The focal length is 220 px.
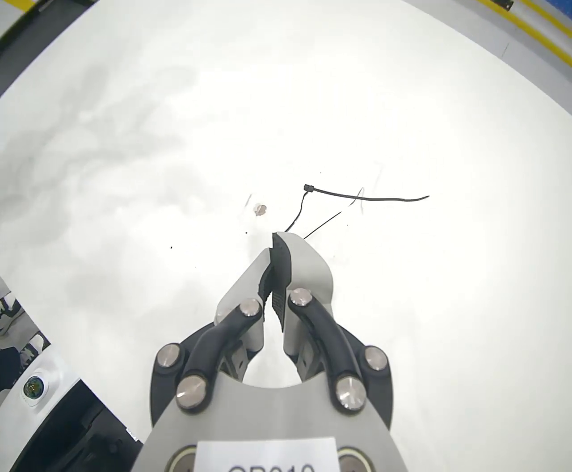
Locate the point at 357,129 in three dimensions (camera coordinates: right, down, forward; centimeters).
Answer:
(8.5, -11.9, 23.4)

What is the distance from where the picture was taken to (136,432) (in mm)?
181

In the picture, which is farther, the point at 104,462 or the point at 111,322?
the point at 104,462

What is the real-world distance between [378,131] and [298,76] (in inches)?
4.63

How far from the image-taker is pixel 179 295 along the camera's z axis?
8.05 inches

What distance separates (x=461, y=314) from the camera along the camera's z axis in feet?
0.646

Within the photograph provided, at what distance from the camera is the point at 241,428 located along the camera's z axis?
1.99 inches

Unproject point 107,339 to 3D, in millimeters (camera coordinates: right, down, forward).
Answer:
(-166, 97, 198)

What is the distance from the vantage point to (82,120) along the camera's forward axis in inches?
9.51

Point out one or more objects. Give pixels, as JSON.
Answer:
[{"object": "zip tie", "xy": [330, 192]}]

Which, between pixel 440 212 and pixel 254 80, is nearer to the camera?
pixel 440 212

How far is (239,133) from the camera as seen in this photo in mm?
235

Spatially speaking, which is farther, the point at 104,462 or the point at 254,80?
the point at 104,462

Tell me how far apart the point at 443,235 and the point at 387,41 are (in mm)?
261

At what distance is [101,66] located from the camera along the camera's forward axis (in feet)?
0.839

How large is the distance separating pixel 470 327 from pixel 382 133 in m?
0.214

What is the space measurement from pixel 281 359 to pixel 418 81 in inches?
13.77

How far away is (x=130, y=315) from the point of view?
20.2 cm
